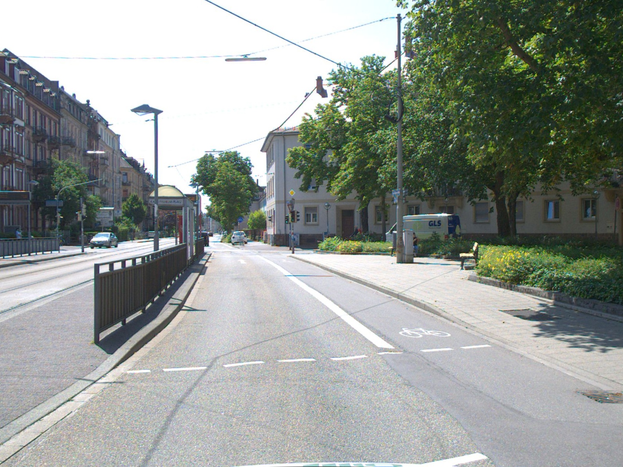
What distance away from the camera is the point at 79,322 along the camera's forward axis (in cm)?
976

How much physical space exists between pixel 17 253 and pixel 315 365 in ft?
102

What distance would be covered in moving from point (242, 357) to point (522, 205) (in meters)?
45.3

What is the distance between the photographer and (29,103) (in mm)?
69750

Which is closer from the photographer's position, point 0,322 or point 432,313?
point 0,322

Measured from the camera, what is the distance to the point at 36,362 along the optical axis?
709 cm

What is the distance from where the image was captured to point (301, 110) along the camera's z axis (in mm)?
61696

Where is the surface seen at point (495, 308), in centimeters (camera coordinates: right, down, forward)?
(362, 141, 1235)

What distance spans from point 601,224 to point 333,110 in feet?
75.4

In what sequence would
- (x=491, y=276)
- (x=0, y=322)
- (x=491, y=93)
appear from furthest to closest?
(x=491, y=276) > (x=491, y=93) > (x=0, y=322)

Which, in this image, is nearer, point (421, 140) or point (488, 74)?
point (488, 74)

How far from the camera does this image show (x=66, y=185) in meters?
68.1

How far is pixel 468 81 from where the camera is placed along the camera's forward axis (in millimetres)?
12611

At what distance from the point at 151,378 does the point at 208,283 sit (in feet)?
39.2

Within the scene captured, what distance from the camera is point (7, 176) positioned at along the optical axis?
63.2m

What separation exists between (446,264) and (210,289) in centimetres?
1055

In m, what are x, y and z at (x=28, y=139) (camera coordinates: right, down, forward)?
(-31.23, -9.86, 69.62)

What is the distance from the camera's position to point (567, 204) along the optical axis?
1832 inches

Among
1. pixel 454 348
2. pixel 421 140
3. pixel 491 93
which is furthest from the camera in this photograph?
pixel 421 140

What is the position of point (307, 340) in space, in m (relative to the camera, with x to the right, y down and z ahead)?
(-0.06, 1.50, 9.25)

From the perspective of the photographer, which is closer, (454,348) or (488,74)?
(454,348)

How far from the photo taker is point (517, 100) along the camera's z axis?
41.1 feet

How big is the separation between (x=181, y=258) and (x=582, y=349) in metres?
13.5
